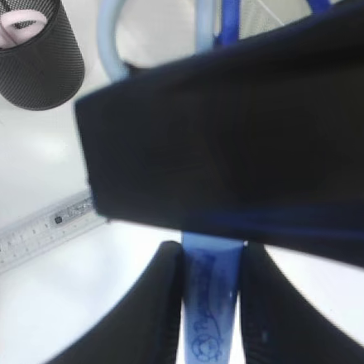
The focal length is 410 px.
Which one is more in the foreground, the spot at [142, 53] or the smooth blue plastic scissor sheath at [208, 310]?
The smooth blue plastic scissor sheath at [208, 310].
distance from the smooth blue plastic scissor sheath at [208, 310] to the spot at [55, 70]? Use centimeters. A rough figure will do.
26 centimeters.
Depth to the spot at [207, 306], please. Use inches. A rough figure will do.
4 inches.
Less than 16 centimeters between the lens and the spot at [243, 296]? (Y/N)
Y.
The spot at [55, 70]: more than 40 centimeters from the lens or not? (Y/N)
N.
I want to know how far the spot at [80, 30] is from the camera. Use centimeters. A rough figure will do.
39 centimeters.
